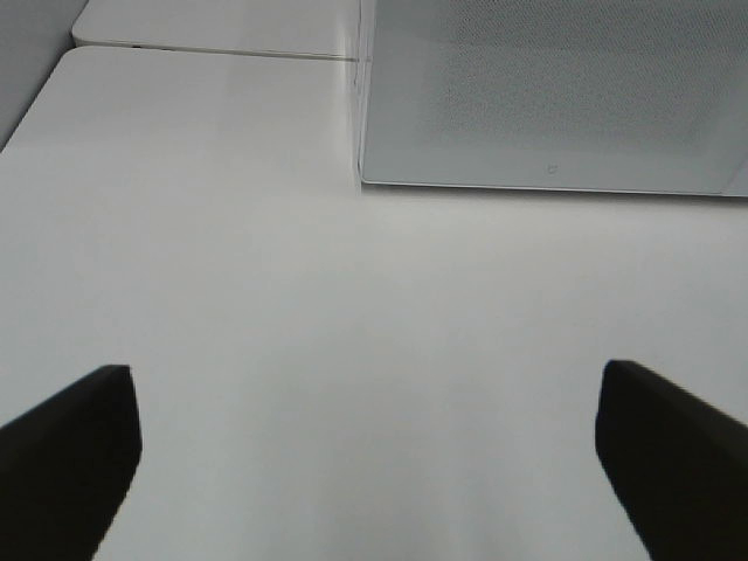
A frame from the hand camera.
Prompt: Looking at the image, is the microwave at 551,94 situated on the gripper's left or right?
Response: right

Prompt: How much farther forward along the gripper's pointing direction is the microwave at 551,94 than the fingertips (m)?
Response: 0.347

